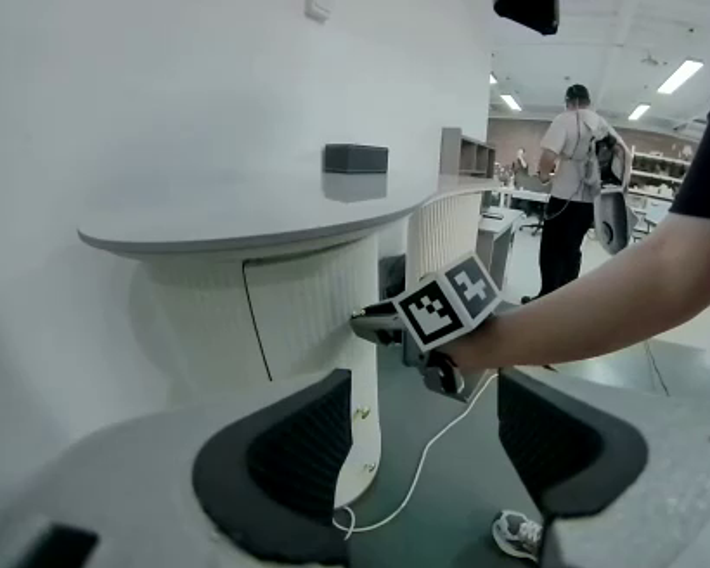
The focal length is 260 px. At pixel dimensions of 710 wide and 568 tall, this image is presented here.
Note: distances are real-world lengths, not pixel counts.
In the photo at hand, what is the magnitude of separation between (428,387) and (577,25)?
12.873 ft

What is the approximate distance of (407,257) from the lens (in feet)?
3.455

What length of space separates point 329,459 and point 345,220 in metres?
0.184

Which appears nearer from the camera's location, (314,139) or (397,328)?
(397,328)

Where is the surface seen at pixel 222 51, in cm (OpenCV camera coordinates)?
(-38.7, -56.7, 51.9)

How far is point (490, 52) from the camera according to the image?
1639 mm

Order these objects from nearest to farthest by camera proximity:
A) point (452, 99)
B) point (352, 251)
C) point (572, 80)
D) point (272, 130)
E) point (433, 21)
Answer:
1. point (352, 251)
2. point (272, 130)
3. point (433, 21)
4. point (452, 99)
5. point (572, 80)

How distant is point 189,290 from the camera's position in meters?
0.299

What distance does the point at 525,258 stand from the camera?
2849 mm

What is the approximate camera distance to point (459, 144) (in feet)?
4.463

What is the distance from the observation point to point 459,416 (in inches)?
32.24

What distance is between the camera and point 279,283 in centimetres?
30.4

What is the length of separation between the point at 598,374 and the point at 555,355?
1.140 m

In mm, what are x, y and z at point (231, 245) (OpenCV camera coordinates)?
(-92, -26, 192)

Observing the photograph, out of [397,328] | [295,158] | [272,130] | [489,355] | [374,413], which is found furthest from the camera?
[295,158]

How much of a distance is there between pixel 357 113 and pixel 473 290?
0.954 m

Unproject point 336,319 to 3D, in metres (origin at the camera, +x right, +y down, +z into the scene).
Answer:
(-0.026, 0.049, 0.374)

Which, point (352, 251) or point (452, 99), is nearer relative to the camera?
point (352, 251)

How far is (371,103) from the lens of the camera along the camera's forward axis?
3.067ft

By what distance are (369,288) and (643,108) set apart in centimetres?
613.6

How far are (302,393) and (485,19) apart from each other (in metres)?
2.883

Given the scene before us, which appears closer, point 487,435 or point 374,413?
point 374,413

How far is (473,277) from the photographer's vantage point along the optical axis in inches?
9.49
